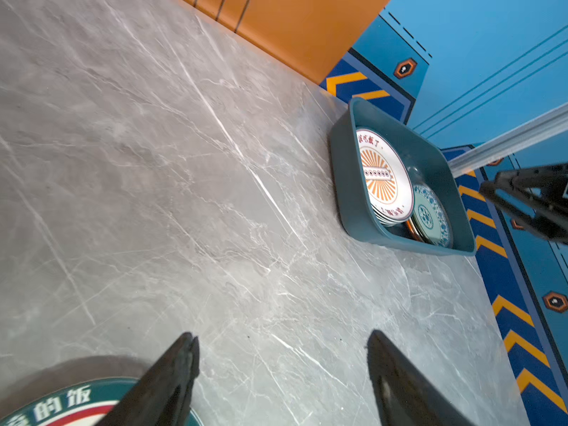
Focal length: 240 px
Question: Pick the farther one: the spot at pixel (206, 362) or the teal patterned plate near (430, 217). Reply in plain English.
Answer: Depth comparison of the spot at pixel (206, 362) and the teal patterned plate near (430, 217): the farther is the teal patterned plate near (430, 217).

Question: Judging from the image, how far is the teal patterned plate near (430, 217) from the spot at pixel (206, 362)? Measure in centimetres. Reply in plain English.
Answer: Measured point to point, the teal patterned plate near (430, 217) and the spot at pixel (206, 362) are 51.6 centimetres apart.

Question: How far away does the sunburst plate near (382, 173) sit from the point where this was shot? Measure in centimetres. Reply in plain English.
Answer: Looking through the camera, the sunburst plate near (382, 173) is about 46.4 centimetres away.

Question: please estimate depth for the spot at pixel (358, 113)
Measure in centimetres. Reply in plain English.
Answer: The depth of the spot at pixel (358, 113) is 44.4 centimetres.

Question: What is the distance between the camera and the spot at pixel (521, 212)? Measure in centimetres. Reply in plain English.
Answer: The z-distance from the camera to the spot at pixel (521, 212) is 27.4 centimetres.

Question: Seen from the camera, which is farther off, the spot at pixel (511, 39) or the spot at pixel (180, 299)? Reply in plain English.
Answer: Depth comparison of the spot at pixel (511, 39) and the spot at pixel (180, 299): the farther is the spot at pixel (511, 39).

